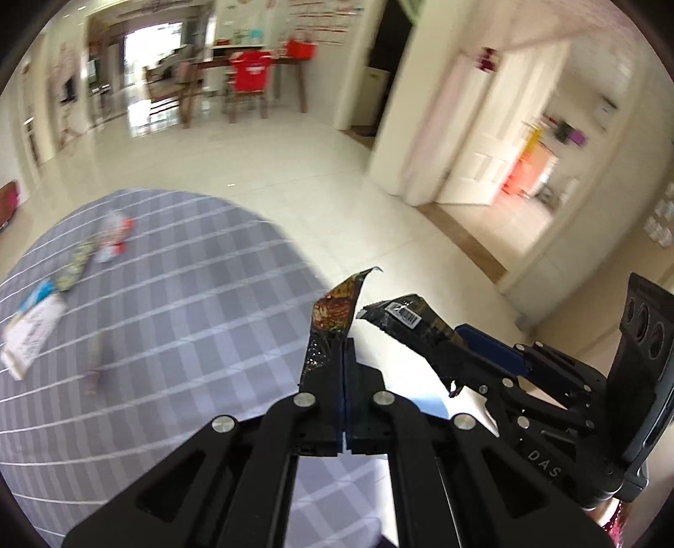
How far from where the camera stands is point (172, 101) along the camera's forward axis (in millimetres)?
1848

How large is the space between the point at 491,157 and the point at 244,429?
2.209 meters

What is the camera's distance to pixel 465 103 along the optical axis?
1.102m

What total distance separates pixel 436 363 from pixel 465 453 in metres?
0.096

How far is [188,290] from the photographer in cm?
20.4

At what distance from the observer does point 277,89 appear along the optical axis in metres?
2.745

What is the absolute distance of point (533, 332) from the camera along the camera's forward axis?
1.160 m

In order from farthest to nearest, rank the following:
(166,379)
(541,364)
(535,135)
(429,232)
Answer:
(535,135)
(429,232)
(166,379)
(541,364)

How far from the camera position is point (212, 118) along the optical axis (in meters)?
2.150

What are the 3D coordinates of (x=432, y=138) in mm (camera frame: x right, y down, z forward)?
(555, -849, 1297)

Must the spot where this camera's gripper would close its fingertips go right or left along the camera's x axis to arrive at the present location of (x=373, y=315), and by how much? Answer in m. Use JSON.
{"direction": "right", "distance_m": 0.022}

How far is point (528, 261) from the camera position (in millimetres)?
1159

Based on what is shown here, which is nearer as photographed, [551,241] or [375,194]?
[551,241]

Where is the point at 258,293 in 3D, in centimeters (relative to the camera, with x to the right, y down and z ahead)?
(-7.1, 1.0, 22.0)

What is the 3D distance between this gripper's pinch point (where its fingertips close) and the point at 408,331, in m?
0.049

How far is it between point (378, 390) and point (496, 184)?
2.502 m

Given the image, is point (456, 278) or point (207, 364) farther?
point (456, 278)

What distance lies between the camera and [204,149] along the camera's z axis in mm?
1688

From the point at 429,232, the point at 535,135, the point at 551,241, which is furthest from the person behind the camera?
the point at 535,135

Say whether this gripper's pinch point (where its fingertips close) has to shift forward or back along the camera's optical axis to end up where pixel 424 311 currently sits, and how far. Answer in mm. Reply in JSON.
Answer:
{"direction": "forward", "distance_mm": 23}

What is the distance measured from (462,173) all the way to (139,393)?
80.41 inches

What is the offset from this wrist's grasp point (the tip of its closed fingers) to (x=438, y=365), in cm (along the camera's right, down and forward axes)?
(6.1, 1.6, 1.3)

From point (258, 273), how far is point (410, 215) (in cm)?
156.1

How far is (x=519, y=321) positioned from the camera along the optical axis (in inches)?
48.99

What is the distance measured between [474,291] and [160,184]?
2060 mm

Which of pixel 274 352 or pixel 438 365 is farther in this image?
pixel 274 352

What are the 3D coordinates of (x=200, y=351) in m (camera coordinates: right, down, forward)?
(-0.107, 0.054, 0.175)
